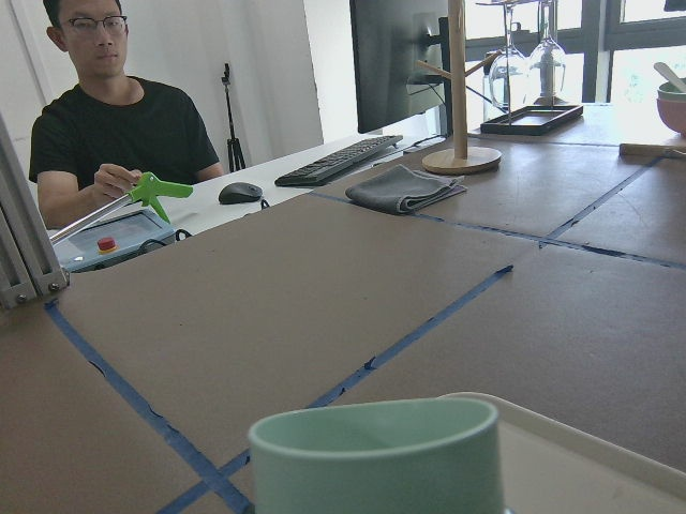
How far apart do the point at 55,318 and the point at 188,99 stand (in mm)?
1160

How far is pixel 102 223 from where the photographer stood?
1026 mm

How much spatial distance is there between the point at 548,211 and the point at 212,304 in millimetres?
395

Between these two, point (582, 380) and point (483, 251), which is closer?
point (582, 380)

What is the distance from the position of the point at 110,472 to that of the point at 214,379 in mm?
94

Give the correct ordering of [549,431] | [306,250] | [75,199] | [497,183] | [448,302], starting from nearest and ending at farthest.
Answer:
[549,431]
[448,302]
[306,250]
[497,183]
[75,199]

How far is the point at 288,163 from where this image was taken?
58.71 inches

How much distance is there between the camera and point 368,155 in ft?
4.473

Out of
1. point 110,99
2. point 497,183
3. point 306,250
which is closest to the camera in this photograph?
point 306,250

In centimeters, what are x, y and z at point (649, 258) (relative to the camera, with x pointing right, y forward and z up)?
(27.6, 45.0, 0.1)

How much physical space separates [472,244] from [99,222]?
0.822 metres

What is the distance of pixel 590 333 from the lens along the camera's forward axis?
36.0 centimetres

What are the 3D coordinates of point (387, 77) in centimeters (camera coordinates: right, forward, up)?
(9.3, 105.5, 38.6)

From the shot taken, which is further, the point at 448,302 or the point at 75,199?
the point at 75,199

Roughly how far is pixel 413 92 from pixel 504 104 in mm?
212

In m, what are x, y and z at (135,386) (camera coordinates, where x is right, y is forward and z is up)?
(-0.159, 0.380, -0.096)

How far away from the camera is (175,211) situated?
1176mm

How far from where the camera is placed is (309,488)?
12.0 cm

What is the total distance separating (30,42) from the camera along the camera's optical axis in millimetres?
2136

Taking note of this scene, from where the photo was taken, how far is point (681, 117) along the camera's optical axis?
2.374 feet

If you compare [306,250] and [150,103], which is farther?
[150,103]

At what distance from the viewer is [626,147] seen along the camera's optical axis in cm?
75.4

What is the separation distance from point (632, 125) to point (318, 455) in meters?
1.005
